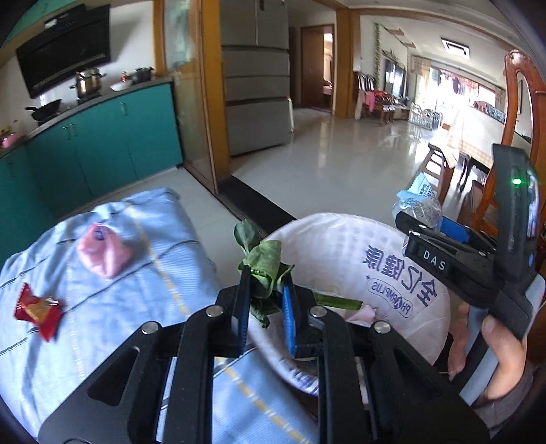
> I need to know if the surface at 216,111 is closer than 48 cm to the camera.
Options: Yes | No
No
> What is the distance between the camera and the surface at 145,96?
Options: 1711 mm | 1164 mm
1164 mm
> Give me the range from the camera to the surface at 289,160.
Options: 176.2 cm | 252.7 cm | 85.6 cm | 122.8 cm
176.2 cm
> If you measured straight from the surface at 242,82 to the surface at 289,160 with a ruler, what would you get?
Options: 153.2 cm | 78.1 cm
78.1 cm
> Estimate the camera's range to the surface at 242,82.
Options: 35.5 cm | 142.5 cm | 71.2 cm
142.5 cm
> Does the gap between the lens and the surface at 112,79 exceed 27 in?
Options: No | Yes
Yes
